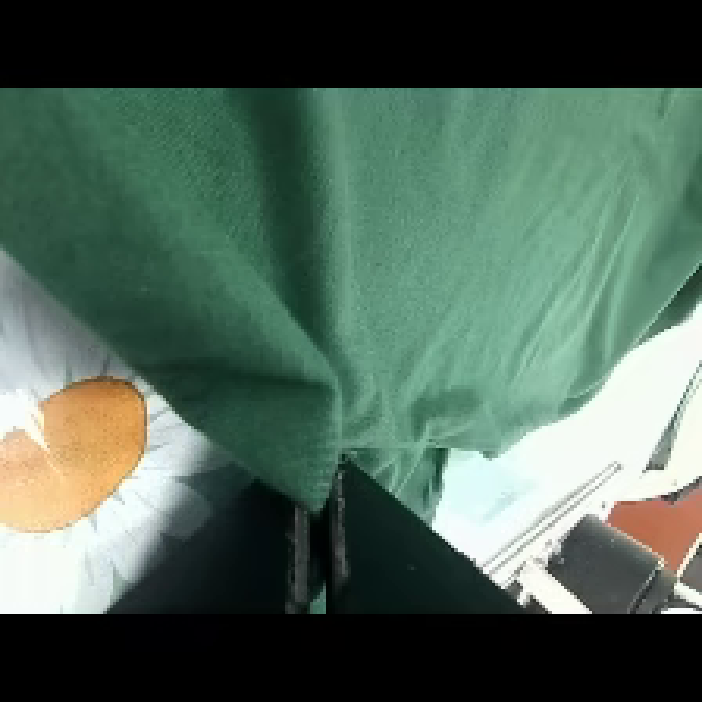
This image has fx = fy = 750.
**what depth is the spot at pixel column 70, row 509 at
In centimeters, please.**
16.6 centimeters

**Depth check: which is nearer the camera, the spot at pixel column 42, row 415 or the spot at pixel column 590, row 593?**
the spot at pixel column 42, row 415

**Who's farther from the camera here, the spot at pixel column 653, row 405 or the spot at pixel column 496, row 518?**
the spot at pixel column 653, row 405

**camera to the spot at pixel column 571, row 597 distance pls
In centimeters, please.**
58.4 centimeters

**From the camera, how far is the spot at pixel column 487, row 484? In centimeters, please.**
41.7 centimeters

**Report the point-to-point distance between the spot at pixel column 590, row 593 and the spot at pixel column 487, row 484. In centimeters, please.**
27.4 centimeters

